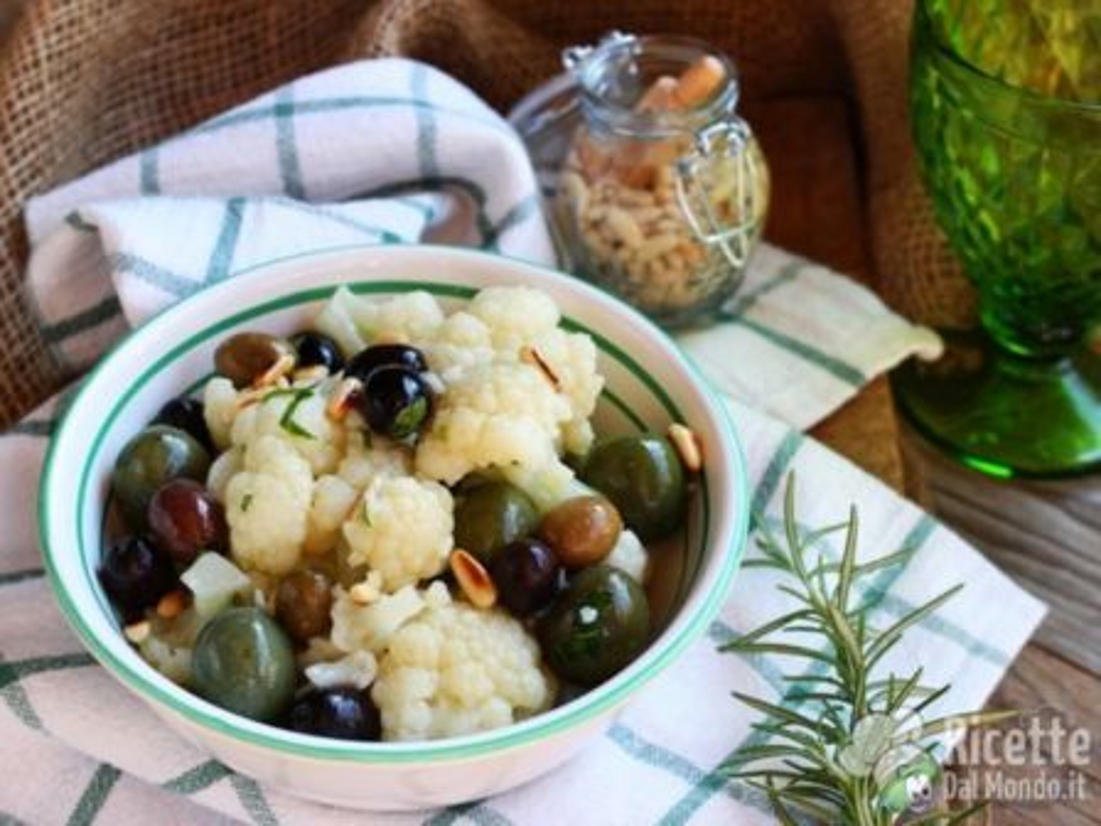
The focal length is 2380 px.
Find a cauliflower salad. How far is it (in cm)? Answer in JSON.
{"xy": [394, 519], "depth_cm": 52.9}
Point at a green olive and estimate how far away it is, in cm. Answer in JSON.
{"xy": [595, 625], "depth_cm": 53.4}
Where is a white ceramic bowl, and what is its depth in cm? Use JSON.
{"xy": [286, 310], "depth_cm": 60.7}
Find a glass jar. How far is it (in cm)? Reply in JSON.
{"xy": [659, 175], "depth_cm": 67.2}
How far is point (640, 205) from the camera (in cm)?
67.4
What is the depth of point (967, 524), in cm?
65.3
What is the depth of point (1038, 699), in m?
0.608
